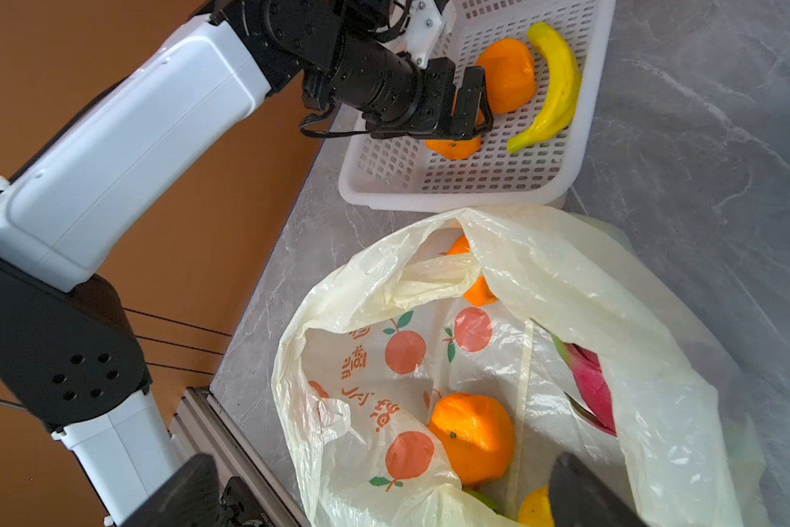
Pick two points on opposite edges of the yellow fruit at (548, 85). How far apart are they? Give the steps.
Real size ≈ 11.8 cm
Edge pixels: (538, 142), (558, 33)
Size in the image = √((558 − 538)² + (142 − 33)²) = 111 px
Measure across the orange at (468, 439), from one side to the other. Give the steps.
Real size ≈ 6.2 cm
Edge pixels: (446, 452), (509, 416)
Size in the image = √((509 − 446)² + (452 − 416)²) = 73 px
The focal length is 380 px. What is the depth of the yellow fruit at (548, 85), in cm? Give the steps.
Distance from the camera = focal length × real size / size in the image = 380 × 11.8 / 111 = 40.4 cm
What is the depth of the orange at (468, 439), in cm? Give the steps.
Distance from the camera = focal length × real size / size in the image = 380 × 6.2 / 73 = 32.3 cm
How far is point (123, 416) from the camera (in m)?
0.275
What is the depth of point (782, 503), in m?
0.247
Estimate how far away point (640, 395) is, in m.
0.181
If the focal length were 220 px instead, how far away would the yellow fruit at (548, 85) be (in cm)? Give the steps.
Distance from the camera = focal length × real size / size in the image = 220 × 11.8 / 111 = 23.4 cm
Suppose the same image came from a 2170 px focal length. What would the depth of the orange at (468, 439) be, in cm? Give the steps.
Distance from the camera = focal length × real size / size in the image = 2170 × 6.2 / 73 = 184.3 cm
